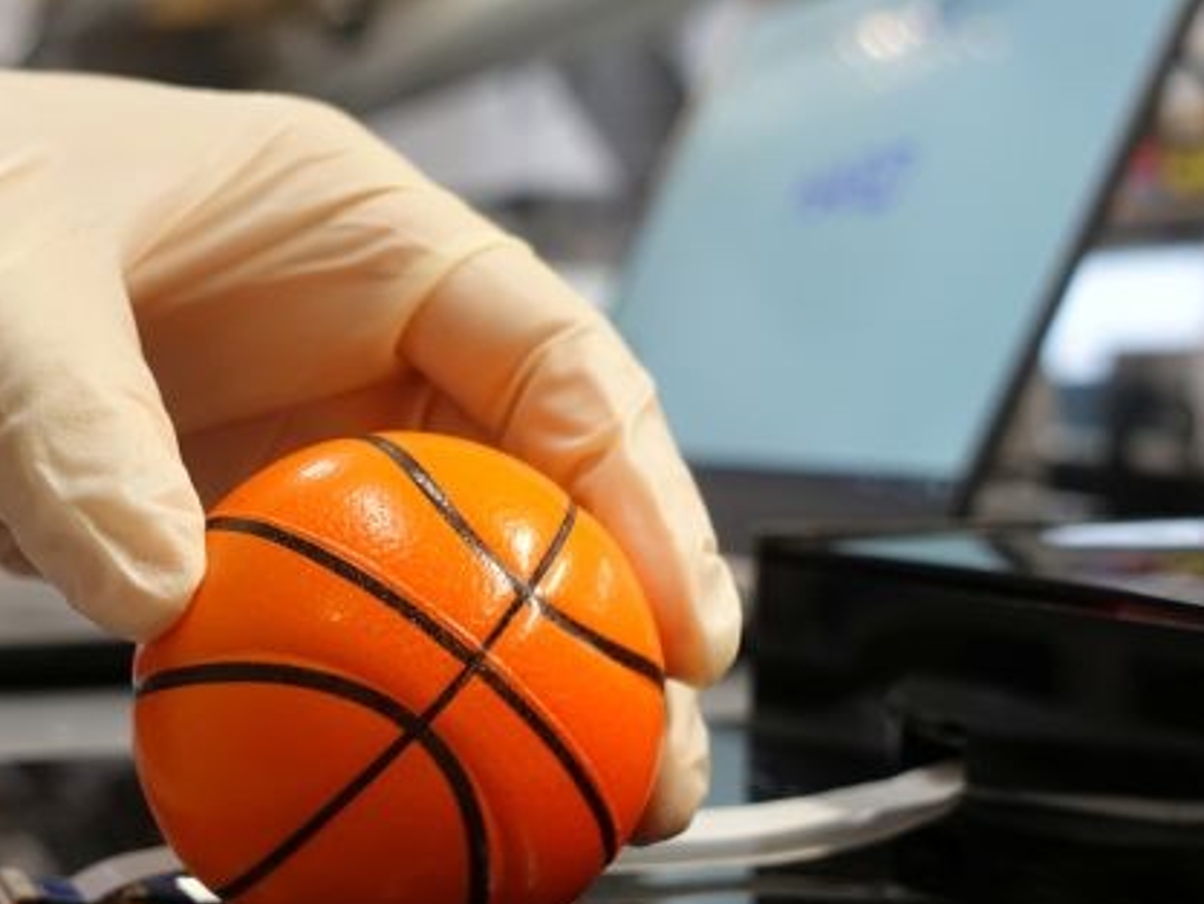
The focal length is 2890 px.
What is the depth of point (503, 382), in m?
0.404
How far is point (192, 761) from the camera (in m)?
0.330
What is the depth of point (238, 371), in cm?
43.7
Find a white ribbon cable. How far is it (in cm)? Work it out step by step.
Location: (705, 830)
Edge pixels: (73, 882), (957, 804)
Size in pixels = sqrt((957 - 73)^2 + (882 - 804)^2) = 887 px
Actual size ≈ 12.2 cm
Distance = focal length * actual size / size in pixels = 2890 * 12.2 / 887 = 39.7 cm
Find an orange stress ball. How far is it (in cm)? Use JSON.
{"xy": [402, 703], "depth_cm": 32.3}
